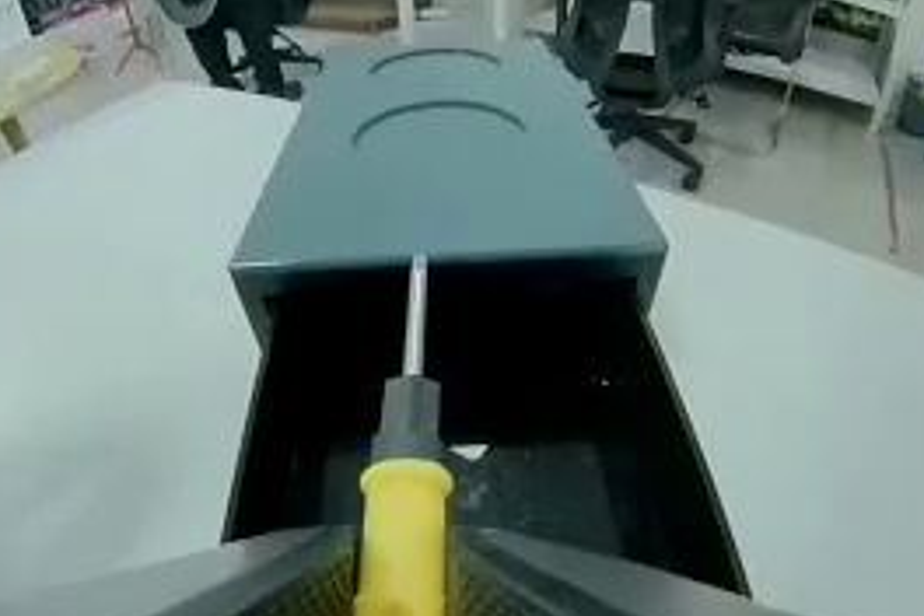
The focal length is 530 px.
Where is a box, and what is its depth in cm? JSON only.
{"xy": [449, 225], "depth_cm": 18.6}
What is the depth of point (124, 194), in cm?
38.7
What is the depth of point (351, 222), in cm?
19.2
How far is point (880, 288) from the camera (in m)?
0.24
